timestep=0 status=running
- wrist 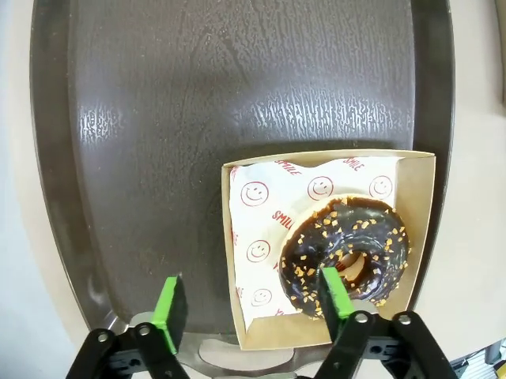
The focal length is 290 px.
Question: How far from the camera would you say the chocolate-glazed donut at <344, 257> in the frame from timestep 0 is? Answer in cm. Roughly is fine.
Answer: 18

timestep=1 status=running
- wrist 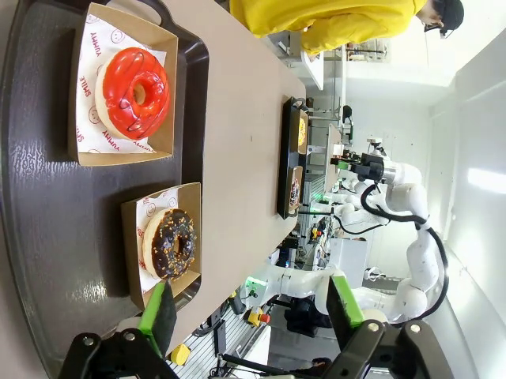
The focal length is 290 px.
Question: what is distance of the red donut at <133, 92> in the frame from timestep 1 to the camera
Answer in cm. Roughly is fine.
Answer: 25

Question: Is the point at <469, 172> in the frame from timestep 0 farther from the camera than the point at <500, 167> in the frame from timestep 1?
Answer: no

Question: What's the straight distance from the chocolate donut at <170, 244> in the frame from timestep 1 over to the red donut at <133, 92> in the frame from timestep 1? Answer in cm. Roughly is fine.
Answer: 18

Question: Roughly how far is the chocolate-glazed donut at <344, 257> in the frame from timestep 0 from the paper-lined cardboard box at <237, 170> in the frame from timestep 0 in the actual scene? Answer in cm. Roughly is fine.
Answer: 9

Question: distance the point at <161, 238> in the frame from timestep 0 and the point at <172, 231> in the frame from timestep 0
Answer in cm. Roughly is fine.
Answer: 1

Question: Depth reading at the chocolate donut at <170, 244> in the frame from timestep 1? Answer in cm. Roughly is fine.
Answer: 33

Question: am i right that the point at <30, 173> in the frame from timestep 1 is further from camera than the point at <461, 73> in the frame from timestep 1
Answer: no

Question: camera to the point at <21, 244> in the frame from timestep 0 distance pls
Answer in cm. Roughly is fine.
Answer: 22

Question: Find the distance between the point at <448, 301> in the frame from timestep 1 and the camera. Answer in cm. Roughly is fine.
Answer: 282

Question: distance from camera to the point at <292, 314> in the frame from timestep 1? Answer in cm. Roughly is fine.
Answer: 330

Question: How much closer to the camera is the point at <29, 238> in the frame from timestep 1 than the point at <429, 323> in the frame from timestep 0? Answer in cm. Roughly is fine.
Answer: 5

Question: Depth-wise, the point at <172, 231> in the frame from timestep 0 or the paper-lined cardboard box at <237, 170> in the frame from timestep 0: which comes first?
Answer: paper-lined cardboard box at <237, 170> in the frame from timestep 0

